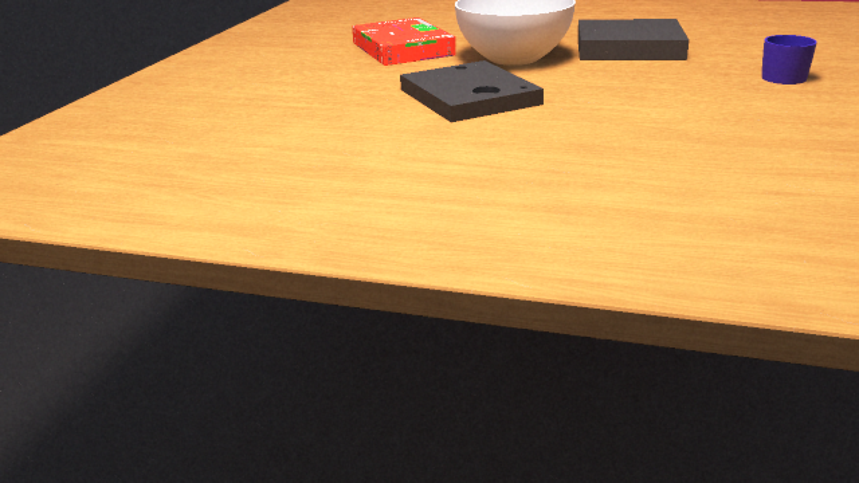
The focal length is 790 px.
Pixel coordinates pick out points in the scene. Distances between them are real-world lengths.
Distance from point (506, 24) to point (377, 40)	217 mm
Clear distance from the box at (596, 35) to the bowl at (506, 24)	23 mm
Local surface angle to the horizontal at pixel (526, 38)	67°
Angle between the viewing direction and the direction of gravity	62°
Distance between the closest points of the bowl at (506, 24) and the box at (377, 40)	19 mm
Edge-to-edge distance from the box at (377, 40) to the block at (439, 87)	119 mm
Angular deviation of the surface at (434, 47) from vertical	0°
